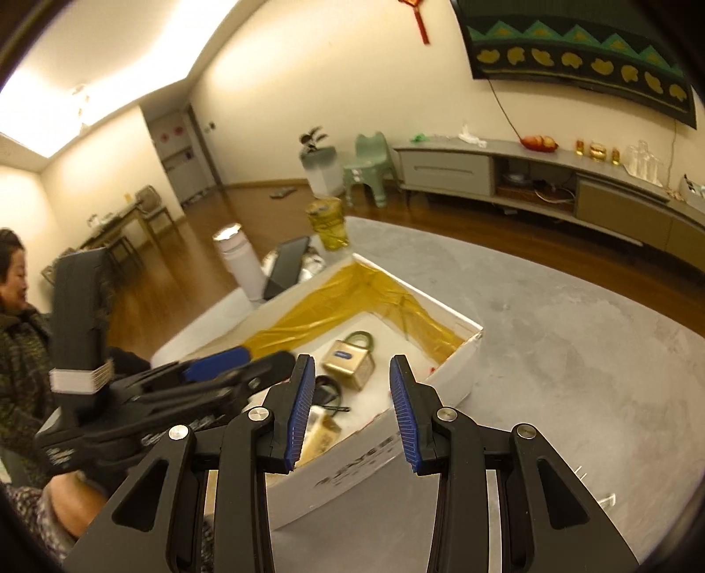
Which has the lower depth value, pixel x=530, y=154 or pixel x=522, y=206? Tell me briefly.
In the comparison between pixel x=530, y=154 and pixel x=522, y=206, the closer to the camera is pixel x=530, y=154.

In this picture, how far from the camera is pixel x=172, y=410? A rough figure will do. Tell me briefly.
Relative to the camera, pixel x=172, y=410 sits at a depth of 4 inches.

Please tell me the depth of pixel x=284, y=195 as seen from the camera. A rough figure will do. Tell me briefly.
Pixel x=284, y=195 sits 116 inches from the camera.

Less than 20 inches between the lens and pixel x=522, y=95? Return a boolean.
false

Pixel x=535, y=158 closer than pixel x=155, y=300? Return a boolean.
true

